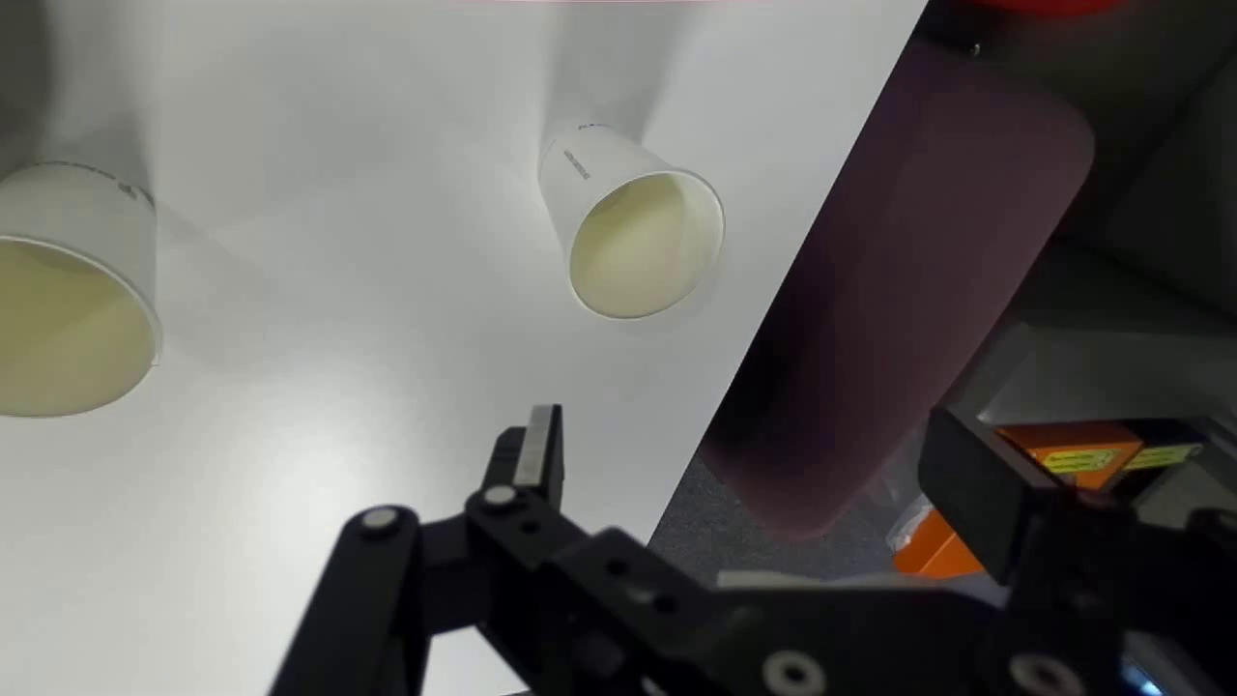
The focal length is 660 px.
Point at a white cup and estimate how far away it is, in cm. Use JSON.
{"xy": [638, 218], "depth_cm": 36.0}
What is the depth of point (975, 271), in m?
0.535
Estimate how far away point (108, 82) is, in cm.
26.6
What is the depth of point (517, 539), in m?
0.103
